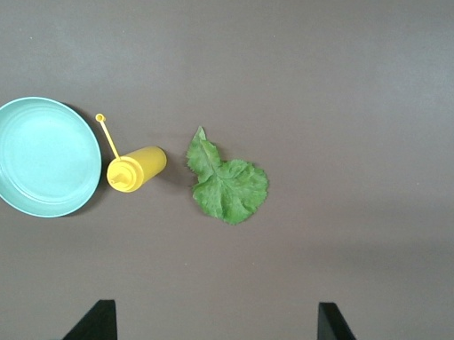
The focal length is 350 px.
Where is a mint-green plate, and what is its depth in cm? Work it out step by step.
Location: (40, 153)
Edge pixels: (40, 98), (40, 216)
Size in the image = 216 - 98 = 118 px
Physical size ~ 19.6 cm
Depth = focal length * physical size / size in the image = 350 * 19.6 / 118 = 58.1 cm
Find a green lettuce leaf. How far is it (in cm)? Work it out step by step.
Location: (229, 190)
Edge pixels: (187, 159), (257, 207)
Size in the image = sqrt((257 - 187)**2 + (207 - 159)**2) = 85 px
Physical size ~ 14.2 cm
Depth = focal length * physical size / size in the image = 350 * 14.2 / 85 = 58.5 cm
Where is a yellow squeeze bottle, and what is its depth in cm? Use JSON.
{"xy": [129, 170], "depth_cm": 43.1}
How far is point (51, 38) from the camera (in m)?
0.54
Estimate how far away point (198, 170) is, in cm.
57.0
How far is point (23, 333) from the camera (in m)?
0.65
